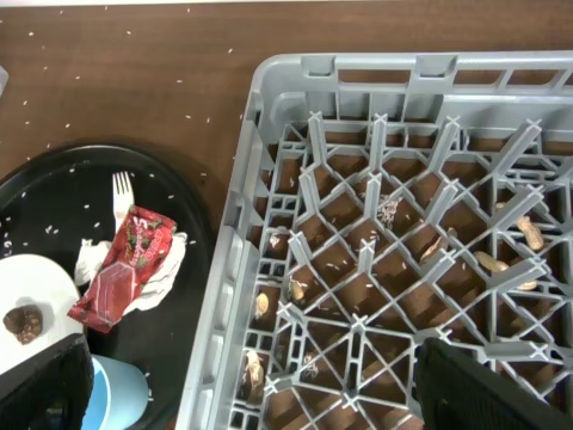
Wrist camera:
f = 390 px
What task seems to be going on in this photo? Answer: Clearing up a messy table
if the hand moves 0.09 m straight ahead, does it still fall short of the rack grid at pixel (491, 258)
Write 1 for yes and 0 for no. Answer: 1
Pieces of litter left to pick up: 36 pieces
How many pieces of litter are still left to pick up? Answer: There are 36 pieces of litter left to pick up.
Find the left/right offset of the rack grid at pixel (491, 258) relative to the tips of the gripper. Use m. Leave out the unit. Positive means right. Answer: +0.202
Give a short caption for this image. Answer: Grey rack and black tray on a littered table
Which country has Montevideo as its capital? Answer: Montevideo is the capital of Uruguay.
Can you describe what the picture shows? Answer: A grey plastic rack with bits of debris in its grid sits on a brown surface beside a round black tray holding a white fork, a crumpled red wrapper, a white plate and a light blue cup, with dark gripper parts at the bottom edge.
